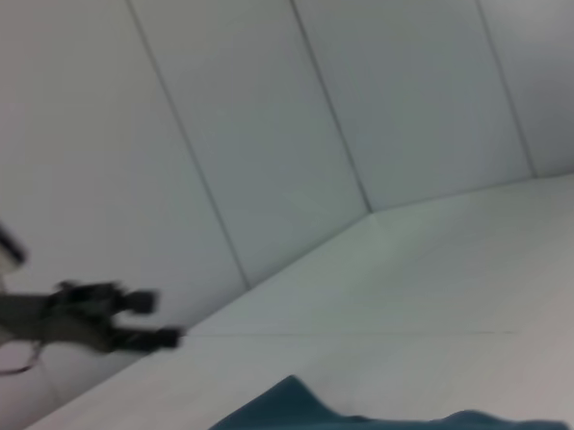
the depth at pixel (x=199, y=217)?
43.8 inches
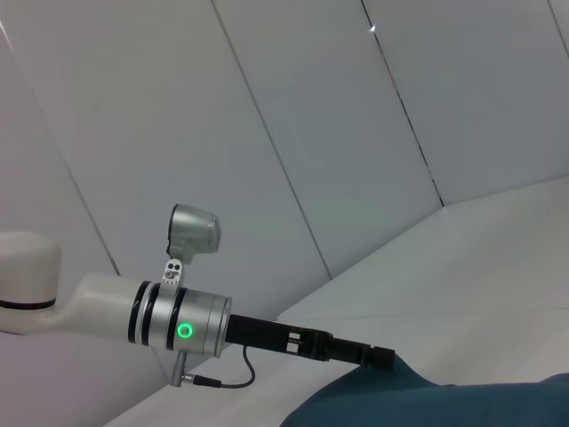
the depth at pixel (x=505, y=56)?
44.3 inches
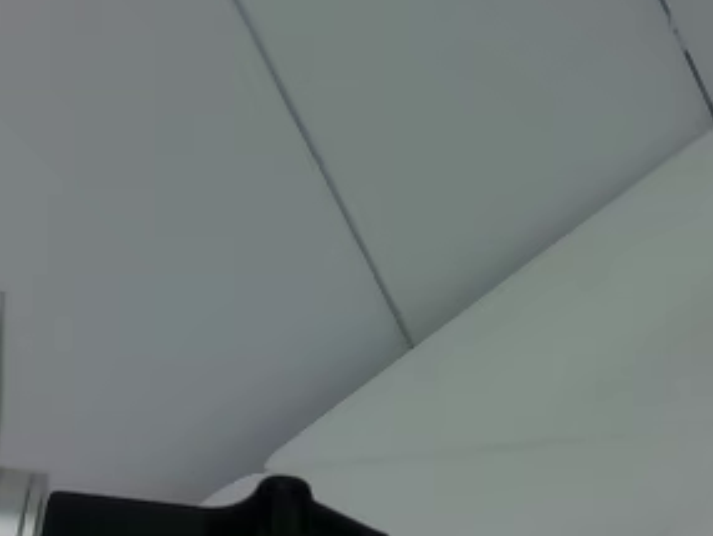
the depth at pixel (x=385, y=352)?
45.3 inches
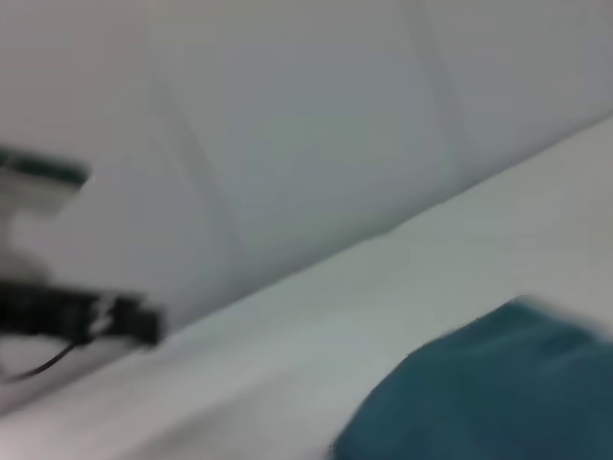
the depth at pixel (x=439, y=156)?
43.0 inches
